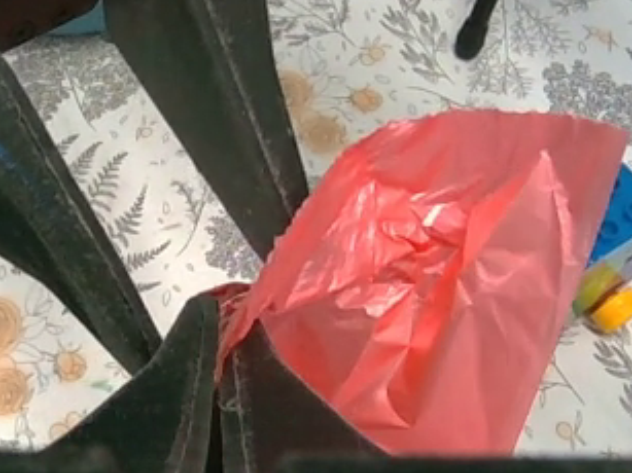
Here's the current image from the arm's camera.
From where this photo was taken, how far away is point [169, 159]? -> Roughly 518 mm
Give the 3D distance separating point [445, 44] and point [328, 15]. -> Roughly 83 mm
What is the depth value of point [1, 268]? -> Roughly 485 mm
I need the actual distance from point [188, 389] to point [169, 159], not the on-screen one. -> Roughly 433 mm
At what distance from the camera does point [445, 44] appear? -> Roughly 556 mm
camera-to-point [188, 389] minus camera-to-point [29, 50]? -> Roughly -458 mm
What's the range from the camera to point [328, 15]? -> Roughly 567 mm
